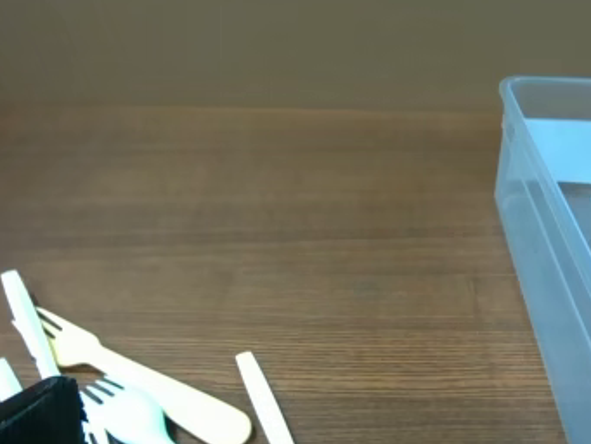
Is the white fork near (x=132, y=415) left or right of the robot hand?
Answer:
Left.
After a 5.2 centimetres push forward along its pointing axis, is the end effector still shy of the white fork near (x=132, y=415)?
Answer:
Yes.
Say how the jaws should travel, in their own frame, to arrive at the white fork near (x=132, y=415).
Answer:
Left by 10.6 centimetres / down by 13.6 centimetres / forward by 12.6 centimetres.
